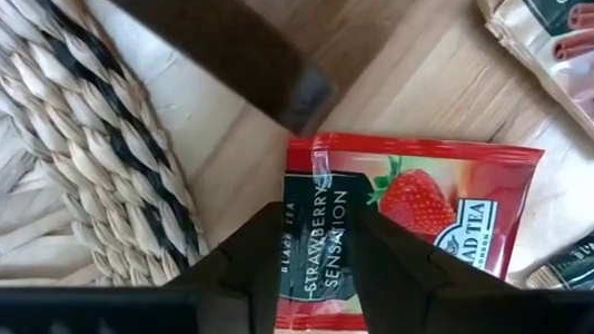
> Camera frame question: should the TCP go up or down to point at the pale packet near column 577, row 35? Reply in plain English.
In the picture, up.
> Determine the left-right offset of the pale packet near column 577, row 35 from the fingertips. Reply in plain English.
Around 2.5 inches to the right.
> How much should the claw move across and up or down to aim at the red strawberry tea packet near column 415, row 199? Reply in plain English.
1.1 inches to the right and 0.4 inches up, roughly.
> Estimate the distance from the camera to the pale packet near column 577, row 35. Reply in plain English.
3.6 inches from the camera.
